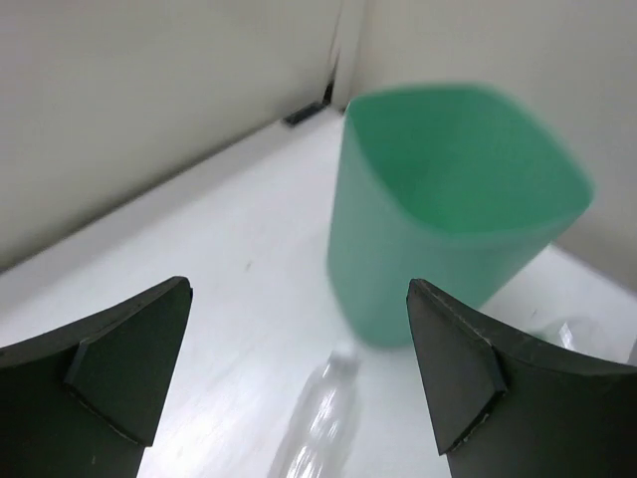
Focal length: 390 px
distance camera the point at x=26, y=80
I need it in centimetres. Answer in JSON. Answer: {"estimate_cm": 41.4}
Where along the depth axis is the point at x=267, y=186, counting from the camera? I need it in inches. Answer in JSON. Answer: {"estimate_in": 25.3}
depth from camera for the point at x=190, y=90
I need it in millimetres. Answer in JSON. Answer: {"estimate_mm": 581}
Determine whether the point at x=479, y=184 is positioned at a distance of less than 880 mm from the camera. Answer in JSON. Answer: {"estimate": true}
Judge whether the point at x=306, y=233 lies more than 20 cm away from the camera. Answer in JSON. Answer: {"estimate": true}
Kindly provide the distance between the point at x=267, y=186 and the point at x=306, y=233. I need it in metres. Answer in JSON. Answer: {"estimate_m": 0.111}
